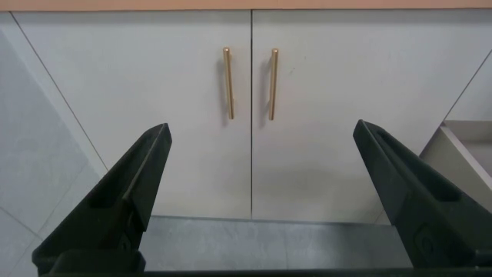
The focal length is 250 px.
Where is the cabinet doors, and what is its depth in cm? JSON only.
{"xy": [256, 155], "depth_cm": 61.5}
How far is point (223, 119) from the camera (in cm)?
54.0
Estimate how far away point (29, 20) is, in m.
0.41
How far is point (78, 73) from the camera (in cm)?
47.2
